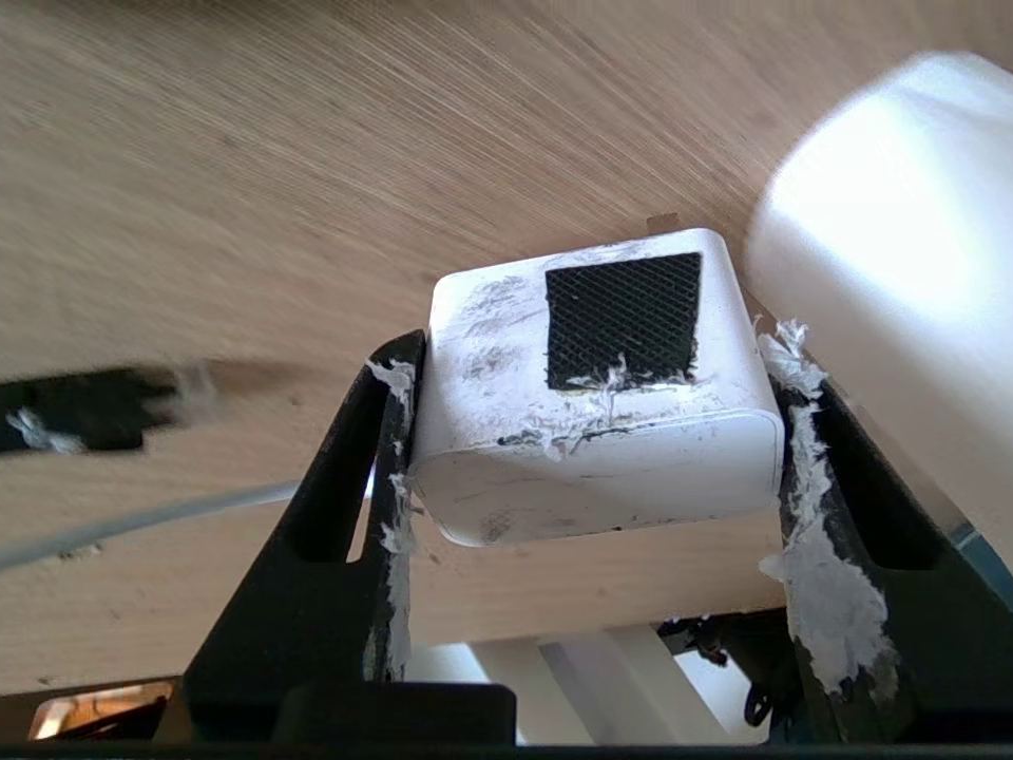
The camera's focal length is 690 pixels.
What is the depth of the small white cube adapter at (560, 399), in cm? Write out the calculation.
True size ~ 5.7 cm
Edges: (416, 426), (762, 363)
Size in pixels = sqrt((762 - 416)**2 + (426 - 363)**2) = 352 px
Depth = focal length * true size / size in pixels = 690 * 5.7 / 352 = 11.2 cm
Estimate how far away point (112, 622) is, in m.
0.19
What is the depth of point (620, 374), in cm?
11.1
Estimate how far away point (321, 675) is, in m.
0.07
